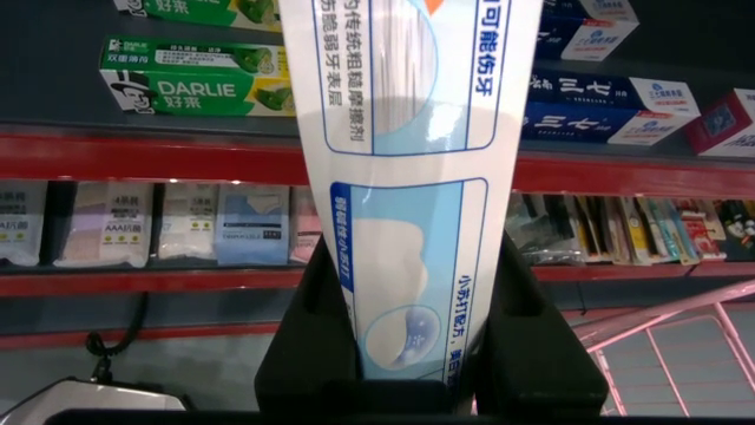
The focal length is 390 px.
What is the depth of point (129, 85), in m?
0.28
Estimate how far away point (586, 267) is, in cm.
85.3
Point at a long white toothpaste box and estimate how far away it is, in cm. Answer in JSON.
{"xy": [585, 106], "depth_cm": 33.3}
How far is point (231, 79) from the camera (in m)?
0.29
